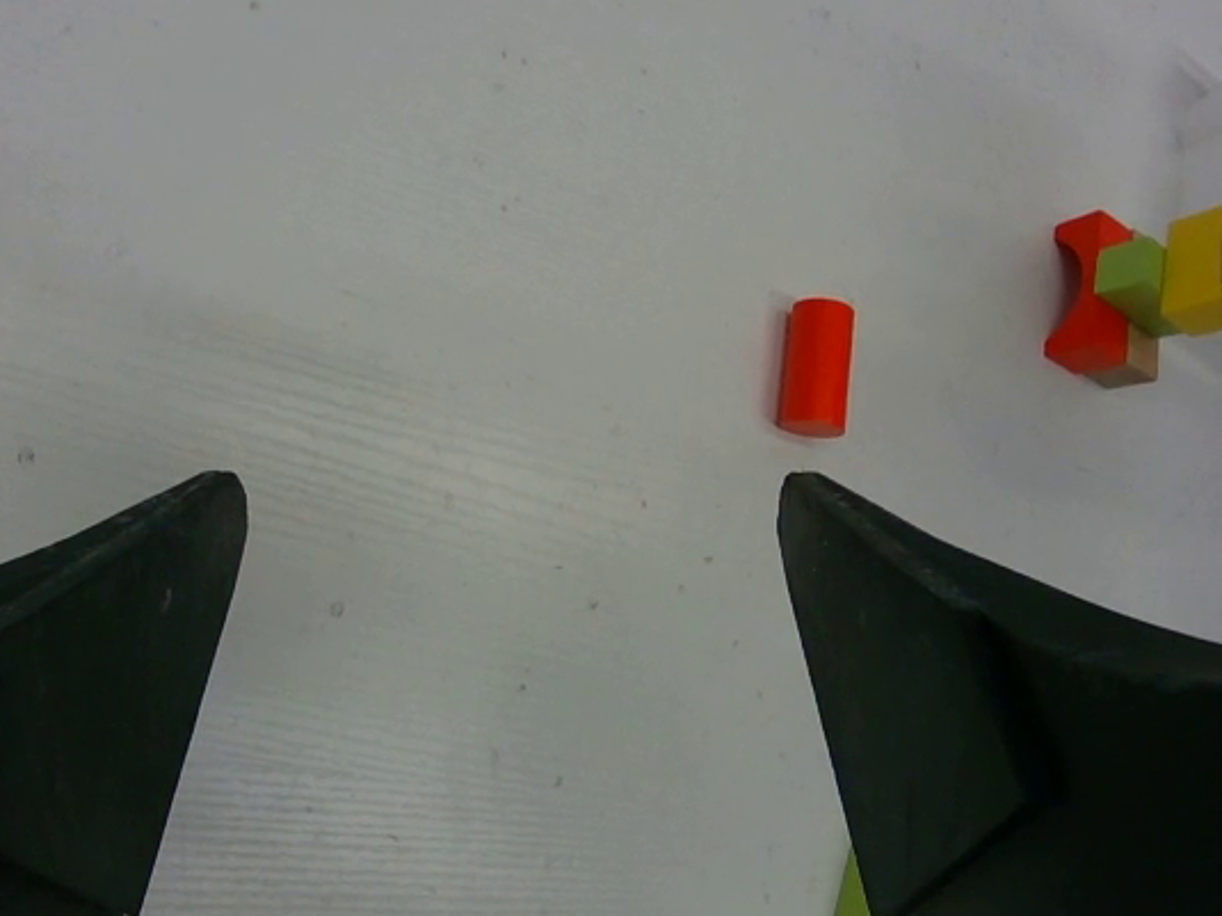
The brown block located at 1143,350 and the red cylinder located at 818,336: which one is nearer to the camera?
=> the red cylinder
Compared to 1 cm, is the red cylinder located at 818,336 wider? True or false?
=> true
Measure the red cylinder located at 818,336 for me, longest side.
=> roughly 5 cm
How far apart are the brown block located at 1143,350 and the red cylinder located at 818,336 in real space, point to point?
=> roughly 20 cm
